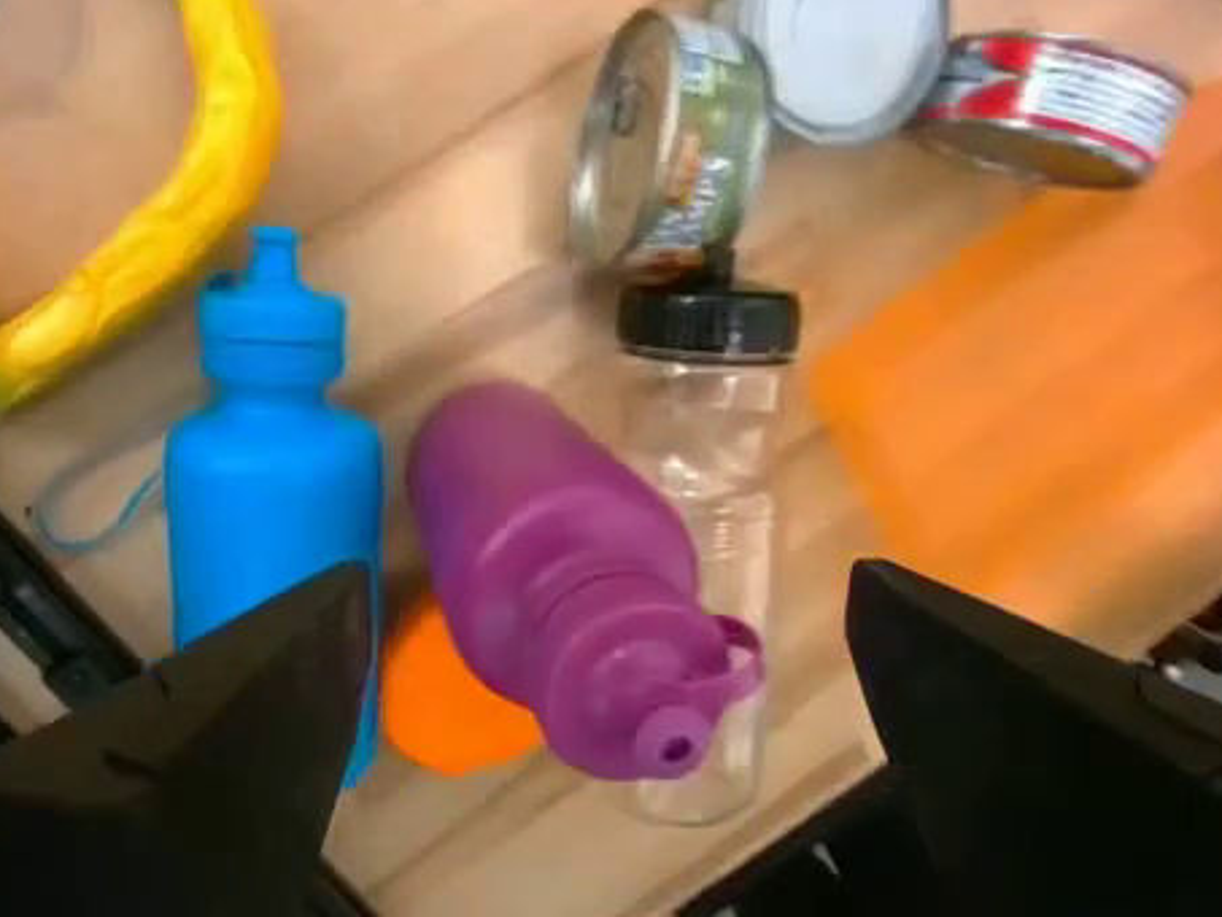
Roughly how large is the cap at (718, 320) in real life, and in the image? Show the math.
Real size: about 6.5 cm
Edges: (616, 320), (799, 320)
Size in pixels = 799 - 616 = 183 px
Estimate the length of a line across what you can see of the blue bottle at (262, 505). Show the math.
Real size: about 7.0 cm
Edges: (165, 505), (381, 505)
Size in pixels = 381 - 165 = 216 px
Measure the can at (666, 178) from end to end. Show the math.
Real size: about 7.6 cm
Edges: (649, 265), (698, 19)
Size in pixels = sqrt((698 - 649)^2 + (265 - 19)^2) = 251 px
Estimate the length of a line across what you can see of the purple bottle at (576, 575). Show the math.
Real size: about 6.8 cm
Edges: (478, 674), (657, 495)
Size in pixels = sqrt((657 - 478)^2 + (674 - 495)^2) = 253 px
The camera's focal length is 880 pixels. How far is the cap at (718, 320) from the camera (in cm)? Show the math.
Distance from the camera = focal length * real size / size in pixels = 880 * 6.5 / 183 = 31.3 cm
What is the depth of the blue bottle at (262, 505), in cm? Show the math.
Distance from the camera = focal length * real size / size in pixels = 880 * 7.0 / 216 = 28.5 cm
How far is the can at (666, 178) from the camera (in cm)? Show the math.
Distance from the camera = focal length * real size / size in pixels = 880 * 7.6 / 251 = 26.6 cm
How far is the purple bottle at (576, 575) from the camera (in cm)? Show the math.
Distance from the camera = focal length * real size / size in pixels = 880 * 6.8 / 253 = 23.7 cm
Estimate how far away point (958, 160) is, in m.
0.37
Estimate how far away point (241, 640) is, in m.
0.08
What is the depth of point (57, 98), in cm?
29.2
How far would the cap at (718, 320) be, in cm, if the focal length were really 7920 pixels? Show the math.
Distance from the camera = focal length * real size / size in pixels = 7920 * 6.5 / 183 = 281.3 cm
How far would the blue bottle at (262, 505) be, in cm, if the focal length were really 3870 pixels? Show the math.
Distance from the camera = focal length * real size / size in pixels = 3870 * 7.0 / 216 = 125.4 cm
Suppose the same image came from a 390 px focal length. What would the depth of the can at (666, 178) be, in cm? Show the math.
Distance from the camera = focal length * real size / size in pixels = 390 * 7.6 / 251 = 11.8 cm
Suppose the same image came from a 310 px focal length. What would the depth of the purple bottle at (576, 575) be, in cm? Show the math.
Distance from the camera = focal length * real size / size in pixels = 310 * 6.8 / 253 = 8.3 cm
